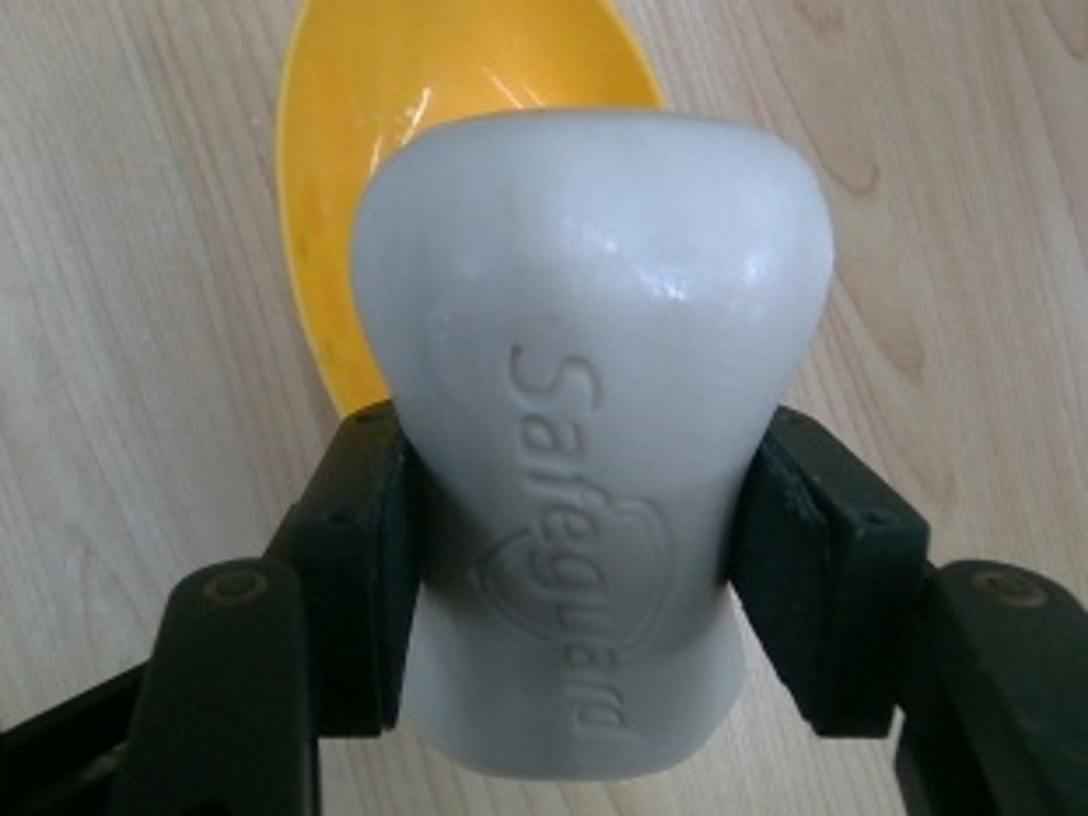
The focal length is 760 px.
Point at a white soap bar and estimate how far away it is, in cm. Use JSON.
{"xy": [592, 246], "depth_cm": 7.1}
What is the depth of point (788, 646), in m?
0.080
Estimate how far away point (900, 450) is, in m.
0.204
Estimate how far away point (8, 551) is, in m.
0.197
